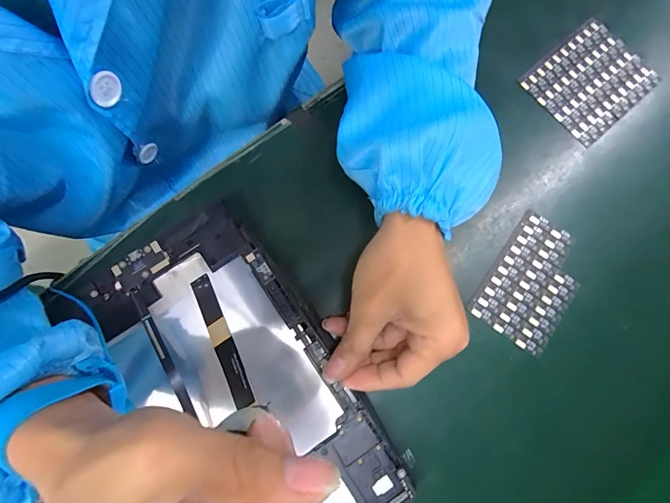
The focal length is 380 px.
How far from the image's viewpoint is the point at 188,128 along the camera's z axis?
0.32 m

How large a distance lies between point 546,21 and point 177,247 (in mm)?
380

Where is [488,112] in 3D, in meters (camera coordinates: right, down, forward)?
(0.096, -0.087, 0.236)

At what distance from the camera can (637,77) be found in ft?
1.07

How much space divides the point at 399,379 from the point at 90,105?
0.796 ft

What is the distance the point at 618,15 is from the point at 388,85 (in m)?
0.26

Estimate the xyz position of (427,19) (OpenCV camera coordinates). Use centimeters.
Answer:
(5.9, -15.0, 24.3)

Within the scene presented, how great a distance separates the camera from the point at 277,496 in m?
0.11

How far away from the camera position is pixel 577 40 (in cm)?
33.6

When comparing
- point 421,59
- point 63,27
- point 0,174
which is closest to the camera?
point 63,27

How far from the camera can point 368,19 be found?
0.879 ft

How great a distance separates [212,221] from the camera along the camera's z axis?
27.7cm

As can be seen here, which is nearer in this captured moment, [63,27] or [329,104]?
[63,27]

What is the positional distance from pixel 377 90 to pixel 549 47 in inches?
7.84

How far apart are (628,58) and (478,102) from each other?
8.20 inches

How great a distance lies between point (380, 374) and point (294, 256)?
12.2 cm

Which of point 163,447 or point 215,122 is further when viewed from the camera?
point 215,122

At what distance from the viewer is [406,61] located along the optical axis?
0.24 m

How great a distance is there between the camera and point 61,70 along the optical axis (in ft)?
0.65

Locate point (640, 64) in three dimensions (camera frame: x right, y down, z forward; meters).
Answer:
(0.264, -0.162, 0.326)

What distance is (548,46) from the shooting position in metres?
0.33

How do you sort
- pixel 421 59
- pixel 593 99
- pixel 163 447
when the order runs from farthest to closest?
pixel 593 99 → pixel 421 59 → pixel 163 447
